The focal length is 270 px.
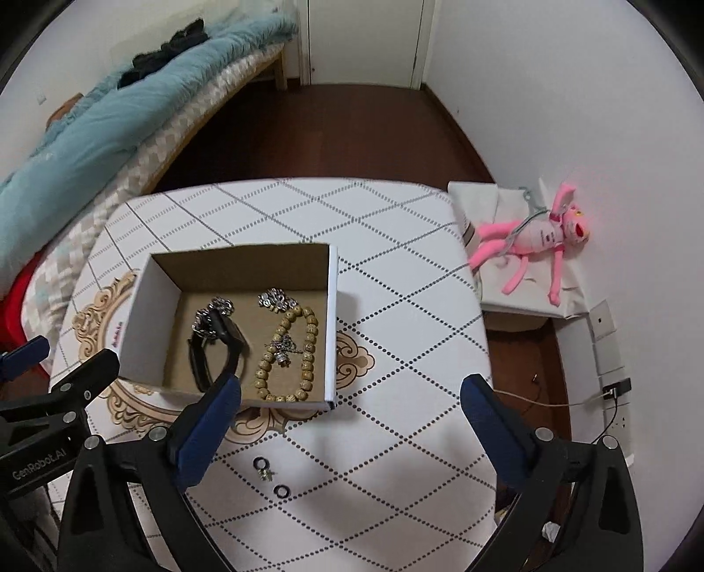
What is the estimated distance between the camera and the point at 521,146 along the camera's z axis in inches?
27.81

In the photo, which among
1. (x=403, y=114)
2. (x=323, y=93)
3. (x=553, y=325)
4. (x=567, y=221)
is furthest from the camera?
(x=323, y=93)

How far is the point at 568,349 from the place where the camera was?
0.571 m

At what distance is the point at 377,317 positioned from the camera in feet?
0.837

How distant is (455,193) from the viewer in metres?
0.706

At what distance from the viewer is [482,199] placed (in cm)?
68.0

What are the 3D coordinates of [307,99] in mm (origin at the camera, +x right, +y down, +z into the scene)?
(-285, -1325, 1427)

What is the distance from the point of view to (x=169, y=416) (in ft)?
0.653

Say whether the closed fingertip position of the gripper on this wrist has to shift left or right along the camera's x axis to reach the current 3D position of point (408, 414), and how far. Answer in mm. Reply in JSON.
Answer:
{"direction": "right", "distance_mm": 48}

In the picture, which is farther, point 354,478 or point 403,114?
point 403,114

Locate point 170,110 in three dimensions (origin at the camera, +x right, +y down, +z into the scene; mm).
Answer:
(-447, -468, 438)

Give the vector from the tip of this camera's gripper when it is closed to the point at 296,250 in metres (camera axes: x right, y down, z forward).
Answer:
(-0.044, -0.075, 0.083)

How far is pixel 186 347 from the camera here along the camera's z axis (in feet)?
0.758

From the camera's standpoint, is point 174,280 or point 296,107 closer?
point 174,280

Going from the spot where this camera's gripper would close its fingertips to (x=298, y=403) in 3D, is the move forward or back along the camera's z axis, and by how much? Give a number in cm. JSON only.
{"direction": "forward", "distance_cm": 2.4}

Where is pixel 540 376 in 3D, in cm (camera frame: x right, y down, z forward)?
(57.8, 23.4, 65.0)

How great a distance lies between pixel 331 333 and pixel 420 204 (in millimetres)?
238

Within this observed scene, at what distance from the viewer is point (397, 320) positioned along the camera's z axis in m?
0.255

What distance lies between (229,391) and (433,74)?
215.2 cm

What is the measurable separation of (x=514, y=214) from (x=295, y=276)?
28.04 inches

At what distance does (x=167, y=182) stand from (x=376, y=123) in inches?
44.47

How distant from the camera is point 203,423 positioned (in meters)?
0.072

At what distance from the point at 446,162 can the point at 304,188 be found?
1.066 metres

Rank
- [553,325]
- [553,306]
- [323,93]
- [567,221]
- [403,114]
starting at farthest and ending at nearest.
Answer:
1. [323,93]
2. [403,114]
3. [553,325]
4. [553,306]
5. [567,221]

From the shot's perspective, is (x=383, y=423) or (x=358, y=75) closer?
(x=383, y=423)

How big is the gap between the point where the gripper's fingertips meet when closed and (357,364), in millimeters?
107

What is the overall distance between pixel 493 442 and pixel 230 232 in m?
0.325
